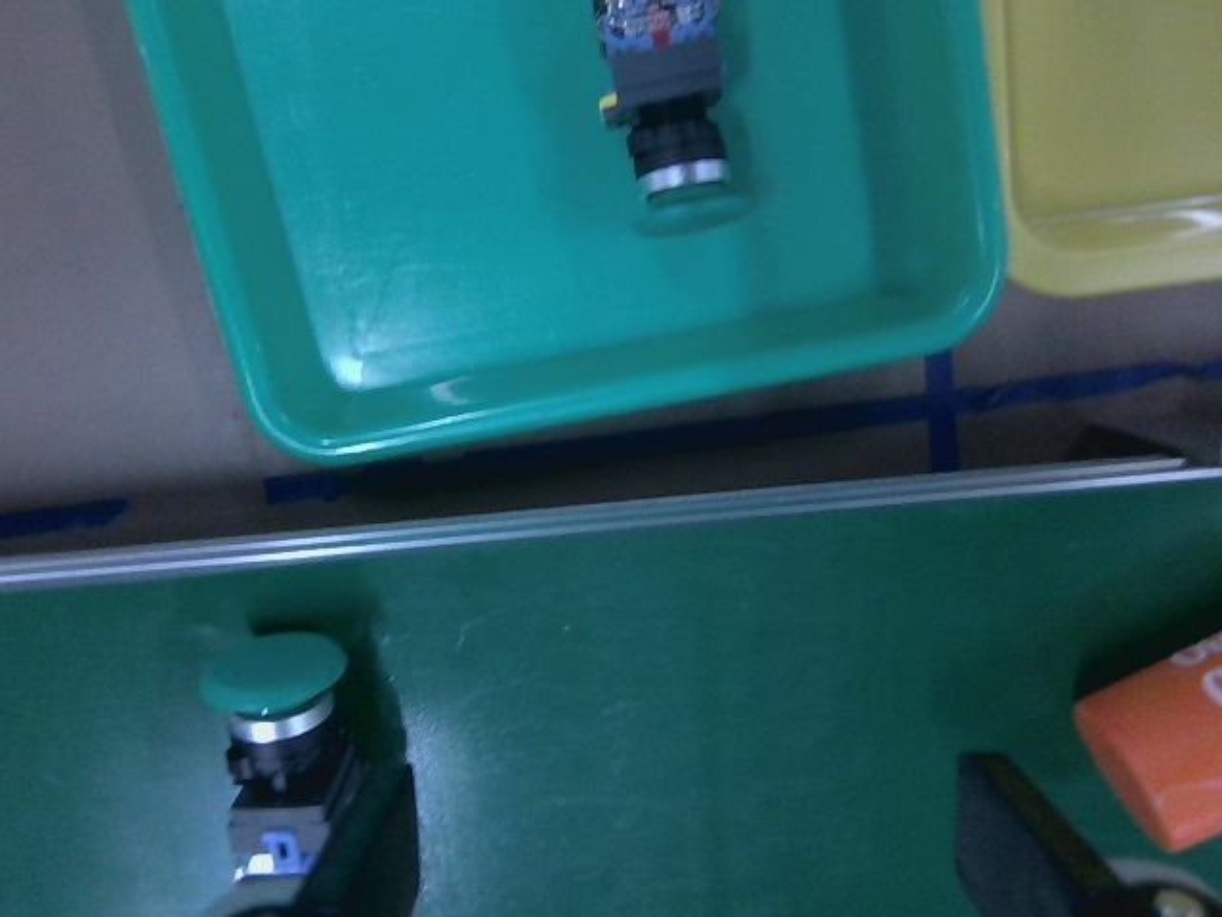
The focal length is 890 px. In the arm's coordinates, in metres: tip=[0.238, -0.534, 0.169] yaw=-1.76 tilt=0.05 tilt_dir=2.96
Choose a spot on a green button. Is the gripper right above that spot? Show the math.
Green button: pixel (270, 677)
Going straight down, the gripper lands at: (655, 596)
Gap right in the picture ≈ -0.112 m
Gap up in the picture ≈ -0.017 m
Picture right, in the arm's axes = (cos(yaw), sin(yaw)) = (cos(-1.76), sin(-1.76)) = (-0.188, -0.982)
Picture up, in the arm's axes = (-sin(yaw), cos(yaw)) = (0.982, -0.188)
Move = gap right · picture right + gap up · picture up = -0.112 · (-0.188, -0.982) + (-0.017) · (0.982, -0.188) = (0.004, 0.113) m
Target = tip + move = (0.238, -0.534) + (0.004, 0.113) = (0.242, -0.421) m
Length of the move = √(0.004² + 0.113²) = 0.113 m
Lined up (within 0.02 m)? 0.113 ≥ 0.02, so no
